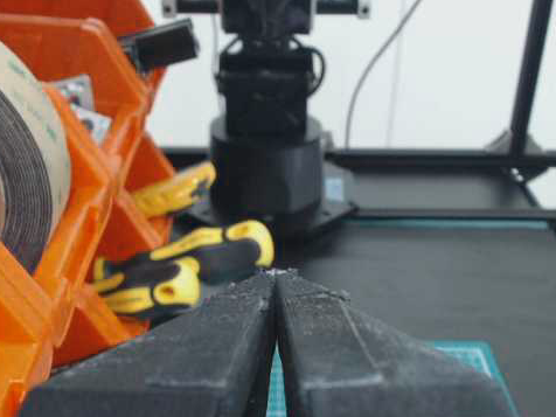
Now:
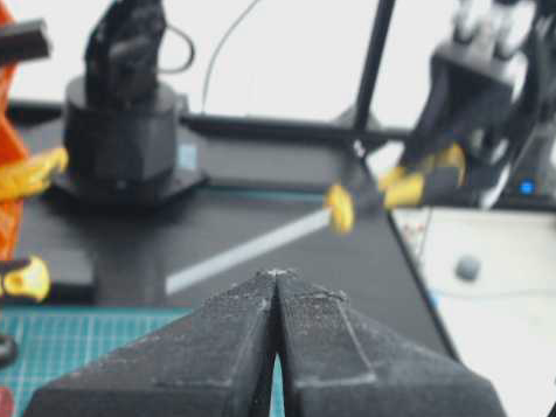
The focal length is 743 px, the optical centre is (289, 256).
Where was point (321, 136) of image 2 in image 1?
[475, 164]
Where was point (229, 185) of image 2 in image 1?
[380, 215]
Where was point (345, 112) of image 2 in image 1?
[499, 137]
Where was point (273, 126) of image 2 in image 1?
[422, 157]
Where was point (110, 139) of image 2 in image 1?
[256, 170]
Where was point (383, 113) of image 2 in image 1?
[542, 137]
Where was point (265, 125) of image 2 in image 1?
[414, 156]
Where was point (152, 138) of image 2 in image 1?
[298, 166]
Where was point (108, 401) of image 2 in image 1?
on the gripper
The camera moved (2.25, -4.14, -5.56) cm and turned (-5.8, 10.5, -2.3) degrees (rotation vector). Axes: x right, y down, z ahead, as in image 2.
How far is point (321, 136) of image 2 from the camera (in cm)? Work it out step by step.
In image 1: (475, 164)
Lens distortion: small
With the camera's turn undone = (475, 164) rotated by (5.8, -10.5, 2.3) degrees = (342, 95)
Parallax in y = 95 - 136 = -41 px
Pixels from centre = 95 - 256 = -161 px
Depth = (focal length * move down - pixels from centre * move ahead) / parallax = (743 * (-4.14) - (-161) * (-5.56)) / (-41) = (-3076.02 - 895.16) / (-41) = -3971.18 / (-41) = 96.9 cm
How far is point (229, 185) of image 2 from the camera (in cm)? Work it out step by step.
In image 1: (380, 215)
Lens distortion: small
With the camera's turn undone = (380, 215) rotated by (5.8, -10.5, 2.3) degrees = (247, 140)
Parallax in y = 140 - 185 = -45 px
Pixels from centre = 140 - 256 = -116 px
Depth = (focal length * move down - pixels from centre * move ahead) / parallax = (743 * (-4.14) - (-116) * (-5.56)) / (-45) = (-3076.02 - 644.96) / (-45) = -3720.98 / (-45) = 82.7 cm
